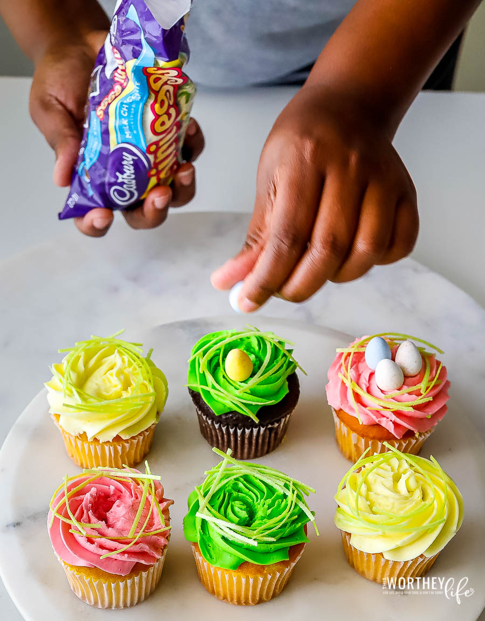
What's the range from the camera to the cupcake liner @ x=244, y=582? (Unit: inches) 22.7 in
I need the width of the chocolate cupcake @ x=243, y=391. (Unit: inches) 2.7 in
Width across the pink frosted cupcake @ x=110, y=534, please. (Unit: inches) 2.5 in
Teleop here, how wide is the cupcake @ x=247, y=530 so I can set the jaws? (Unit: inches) 2.9 in
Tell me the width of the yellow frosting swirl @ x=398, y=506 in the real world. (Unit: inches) 2.9 in
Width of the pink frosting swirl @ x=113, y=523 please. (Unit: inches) 2.6 in
